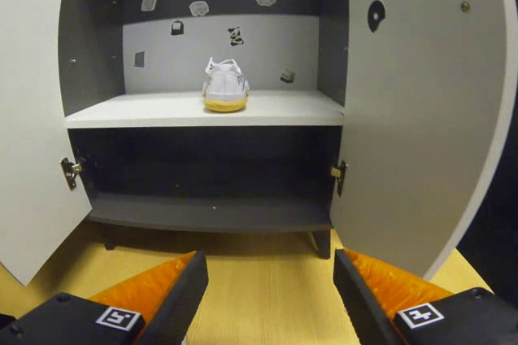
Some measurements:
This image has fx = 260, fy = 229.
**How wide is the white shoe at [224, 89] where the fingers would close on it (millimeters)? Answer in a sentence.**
The real width of the white shoe at [224, 89] is roughly 64 mm.

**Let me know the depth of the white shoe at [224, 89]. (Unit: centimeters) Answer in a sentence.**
The distance from the camera to the white shoe at [224, 89] is 34.4 cm.

